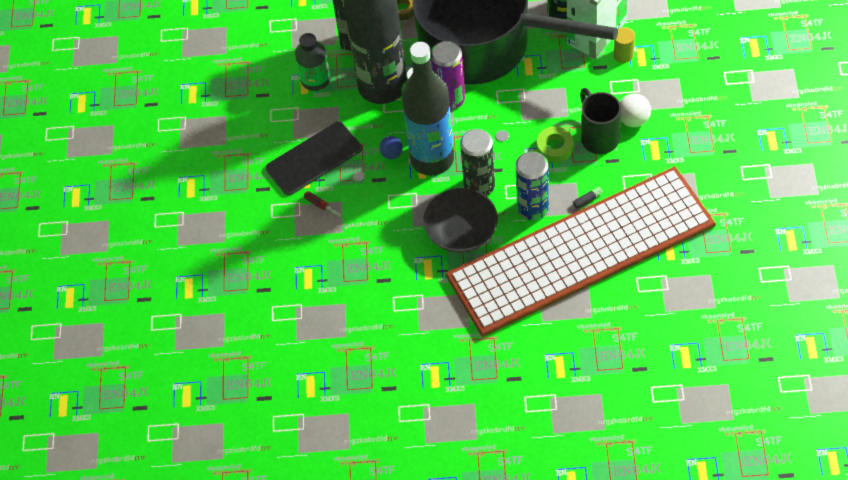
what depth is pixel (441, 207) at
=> Around 2.93 m
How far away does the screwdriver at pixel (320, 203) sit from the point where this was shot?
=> Around 2.96 m
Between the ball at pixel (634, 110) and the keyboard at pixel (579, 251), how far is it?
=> Around 0.28 m
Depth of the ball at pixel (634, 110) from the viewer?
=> Around 2.97 m
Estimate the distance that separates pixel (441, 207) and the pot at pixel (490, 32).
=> Around 0.39 m
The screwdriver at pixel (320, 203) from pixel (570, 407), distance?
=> Around 0.56 m
